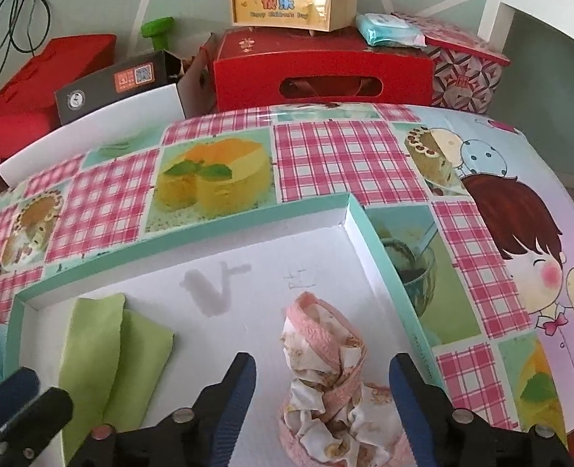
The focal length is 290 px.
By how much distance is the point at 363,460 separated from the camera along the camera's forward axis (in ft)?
0.328

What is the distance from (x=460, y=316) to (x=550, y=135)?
1038 millimetres

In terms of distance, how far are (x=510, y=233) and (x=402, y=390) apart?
19.9 cm

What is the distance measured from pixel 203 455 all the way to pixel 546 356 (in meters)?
0.220

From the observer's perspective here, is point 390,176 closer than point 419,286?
No

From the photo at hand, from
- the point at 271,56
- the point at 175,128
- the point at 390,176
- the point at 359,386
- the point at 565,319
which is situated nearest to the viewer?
the point at 359,386

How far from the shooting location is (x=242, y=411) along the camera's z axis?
0.089 m

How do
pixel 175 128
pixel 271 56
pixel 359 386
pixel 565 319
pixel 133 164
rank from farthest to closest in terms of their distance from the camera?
1. pixel 271 56
2. pixel 175 128
3. pixel 133 164
4. pixel 565 319
5. pixel 359 386

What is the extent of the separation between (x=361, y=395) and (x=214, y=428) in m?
0.079

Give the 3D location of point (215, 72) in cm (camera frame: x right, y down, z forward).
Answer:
(-10.4, -22.9, 36.1)

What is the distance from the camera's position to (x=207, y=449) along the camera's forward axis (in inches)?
2.32

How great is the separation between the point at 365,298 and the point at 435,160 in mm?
171

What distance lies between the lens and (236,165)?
0.261 m

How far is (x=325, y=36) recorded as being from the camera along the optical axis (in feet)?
1.341

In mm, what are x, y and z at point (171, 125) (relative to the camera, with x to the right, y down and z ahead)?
(-138, -132, 316)

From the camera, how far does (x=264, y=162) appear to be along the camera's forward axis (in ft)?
0.854

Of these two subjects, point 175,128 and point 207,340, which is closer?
point 207,340

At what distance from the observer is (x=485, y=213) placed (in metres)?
0.215

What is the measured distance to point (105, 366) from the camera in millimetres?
135

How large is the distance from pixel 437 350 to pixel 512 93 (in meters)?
0.857

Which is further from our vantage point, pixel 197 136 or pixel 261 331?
pixel 197 136

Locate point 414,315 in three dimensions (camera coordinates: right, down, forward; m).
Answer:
(0.066, 0.041, 0.138)

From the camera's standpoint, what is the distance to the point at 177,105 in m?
0.352
